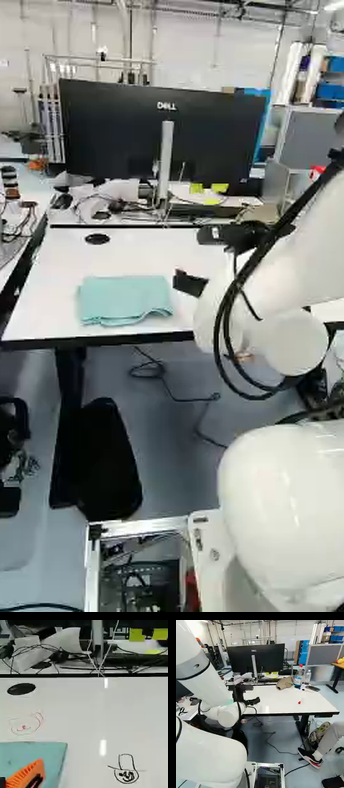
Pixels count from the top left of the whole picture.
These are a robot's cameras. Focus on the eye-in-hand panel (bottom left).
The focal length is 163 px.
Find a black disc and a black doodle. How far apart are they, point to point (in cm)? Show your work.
Black disc: pixel (20, 688), depth ≈ 54.2 cm
Black doodle: pixel (126, 774), depth ≈ 28.9 cm
Gap across the image ≈ 38.6 cm
Depth gap = 54.2 − 28.9 = 25.3 cm
Distance = √(gap across the image² + depth gap²) = √(38.6² + 25.3²) = 46.2 cm
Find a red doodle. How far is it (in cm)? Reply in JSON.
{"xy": [26, 724], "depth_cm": 39.6}
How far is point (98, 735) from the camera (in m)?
0.370
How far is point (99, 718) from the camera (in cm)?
41.9
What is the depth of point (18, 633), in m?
0.731
